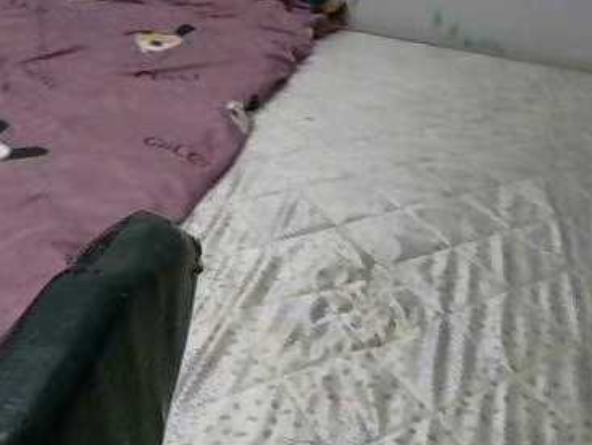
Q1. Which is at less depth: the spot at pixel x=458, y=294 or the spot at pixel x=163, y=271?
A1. spot at pixel x=163, y=271

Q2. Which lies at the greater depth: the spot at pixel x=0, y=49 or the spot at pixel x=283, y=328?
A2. spot at pixel x=0, y=49

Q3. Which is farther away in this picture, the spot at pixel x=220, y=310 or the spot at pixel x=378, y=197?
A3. spot at pixel x=378, y=197

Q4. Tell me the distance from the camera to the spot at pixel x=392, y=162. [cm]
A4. 92.7

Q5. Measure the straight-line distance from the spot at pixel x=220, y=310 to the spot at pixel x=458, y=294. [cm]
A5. 24.8

